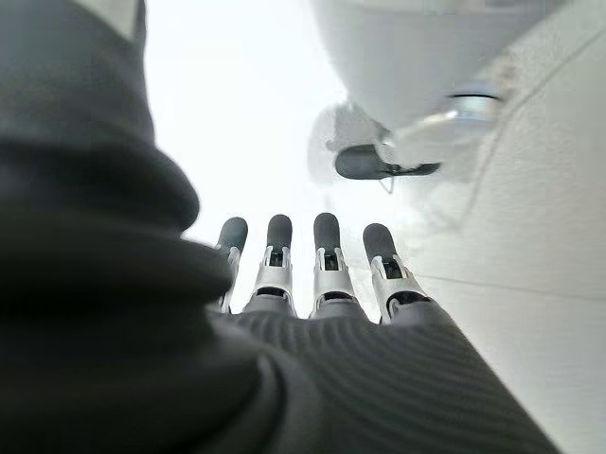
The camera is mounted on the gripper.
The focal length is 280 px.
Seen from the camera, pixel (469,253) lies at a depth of 417 mm.
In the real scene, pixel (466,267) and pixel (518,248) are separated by 74 mm, point to point.
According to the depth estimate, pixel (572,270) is 393 mm from the camera.
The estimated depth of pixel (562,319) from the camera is 405 mm.
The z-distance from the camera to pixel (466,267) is 420 mm.
